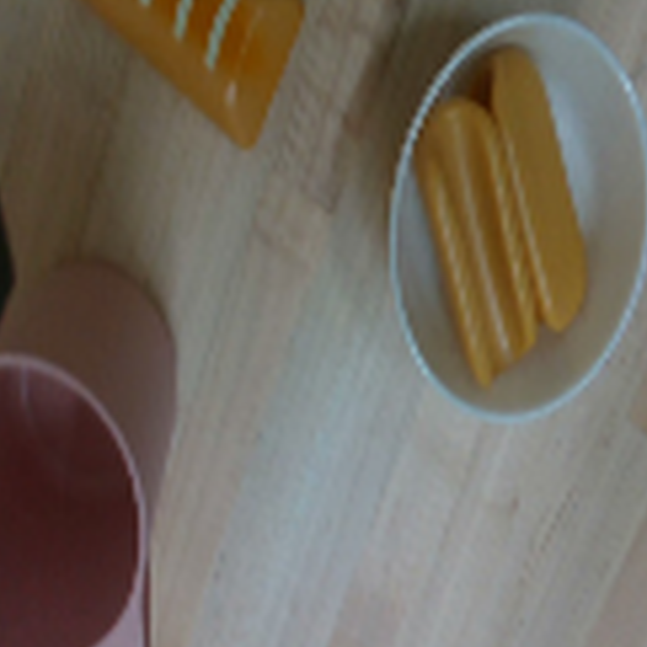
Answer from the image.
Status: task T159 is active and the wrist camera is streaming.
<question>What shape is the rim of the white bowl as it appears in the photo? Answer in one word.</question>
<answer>Oval</answer>
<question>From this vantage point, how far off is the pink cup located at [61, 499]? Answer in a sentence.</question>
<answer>It's roughly 0.289m from the lens.</answer>
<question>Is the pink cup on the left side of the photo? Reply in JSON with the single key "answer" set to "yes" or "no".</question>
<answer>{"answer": "yes"}</answer>
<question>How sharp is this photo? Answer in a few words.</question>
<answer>Blurry and low resolution.</answer>
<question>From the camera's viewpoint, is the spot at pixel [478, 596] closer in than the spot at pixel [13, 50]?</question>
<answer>no</answer>
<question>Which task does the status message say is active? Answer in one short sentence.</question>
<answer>The active task is T159.</answer>
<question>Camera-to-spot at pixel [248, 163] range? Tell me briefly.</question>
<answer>Roughly 0.288m.</answer>
